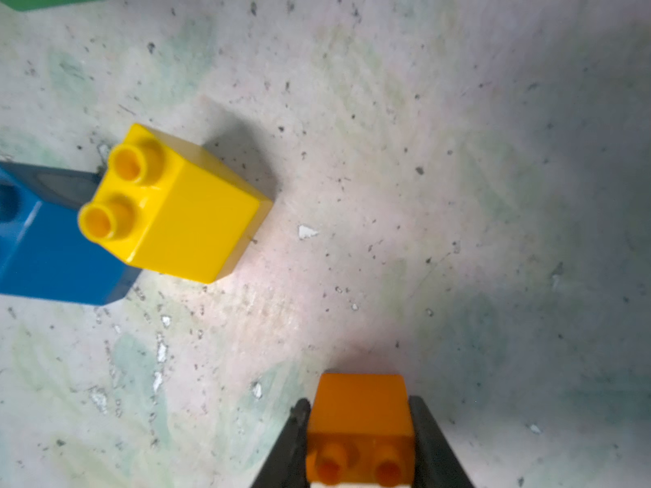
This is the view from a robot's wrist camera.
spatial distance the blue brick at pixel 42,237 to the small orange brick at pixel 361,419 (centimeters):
10.3
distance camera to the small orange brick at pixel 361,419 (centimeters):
8.1
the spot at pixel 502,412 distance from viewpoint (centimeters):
9.7
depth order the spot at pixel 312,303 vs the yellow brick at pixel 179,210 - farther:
spot at pixel 312,303
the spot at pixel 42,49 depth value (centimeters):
10.8
